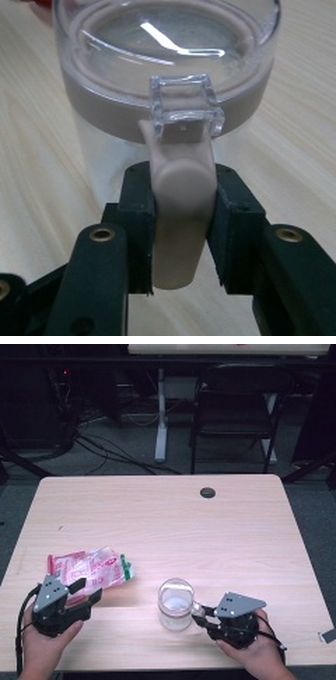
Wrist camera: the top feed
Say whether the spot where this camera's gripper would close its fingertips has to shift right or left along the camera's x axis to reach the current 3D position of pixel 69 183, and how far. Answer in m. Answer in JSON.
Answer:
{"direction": "left", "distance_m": 0.062}

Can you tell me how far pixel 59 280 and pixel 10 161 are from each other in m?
0.149

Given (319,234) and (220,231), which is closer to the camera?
(220,231)

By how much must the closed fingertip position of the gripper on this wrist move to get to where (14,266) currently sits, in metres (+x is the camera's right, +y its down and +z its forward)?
(-0.080, 0.044, 0.037)

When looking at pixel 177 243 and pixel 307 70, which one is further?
pixel 307 70

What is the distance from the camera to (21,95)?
0.227 m

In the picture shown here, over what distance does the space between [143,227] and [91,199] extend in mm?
109

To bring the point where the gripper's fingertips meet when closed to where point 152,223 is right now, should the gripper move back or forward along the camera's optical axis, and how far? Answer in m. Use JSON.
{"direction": "back", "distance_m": 0.038}

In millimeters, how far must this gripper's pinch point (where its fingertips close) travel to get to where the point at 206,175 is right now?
32

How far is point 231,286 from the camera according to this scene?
79 mm

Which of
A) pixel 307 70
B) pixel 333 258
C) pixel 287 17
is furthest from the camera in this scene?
pixel 287 17

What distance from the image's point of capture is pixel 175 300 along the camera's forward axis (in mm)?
145

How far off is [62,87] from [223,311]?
19.4cm

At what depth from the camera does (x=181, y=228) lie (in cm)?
8.8

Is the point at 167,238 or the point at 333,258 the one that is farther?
the point at 333,258

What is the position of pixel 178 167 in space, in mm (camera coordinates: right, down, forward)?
(3, 0, 80)

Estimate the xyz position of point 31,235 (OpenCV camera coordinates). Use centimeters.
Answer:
(-7.4, 3.7, 16.0)

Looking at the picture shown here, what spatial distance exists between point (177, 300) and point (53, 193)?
92 mm

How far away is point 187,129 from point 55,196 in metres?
0.121

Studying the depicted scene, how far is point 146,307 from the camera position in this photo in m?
0.143

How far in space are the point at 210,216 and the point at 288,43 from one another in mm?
261

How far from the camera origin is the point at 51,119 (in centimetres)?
21.4

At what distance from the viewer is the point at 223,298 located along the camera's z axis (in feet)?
0.484

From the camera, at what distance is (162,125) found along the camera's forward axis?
0.263ft

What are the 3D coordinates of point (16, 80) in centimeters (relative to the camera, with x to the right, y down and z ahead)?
(-12.3, -7.1, 23.8)

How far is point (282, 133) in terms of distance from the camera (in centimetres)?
21.7

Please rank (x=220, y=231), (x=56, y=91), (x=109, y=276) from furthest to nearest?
(x=56, y=91), (x=220, y=231), (x=109, y=276)
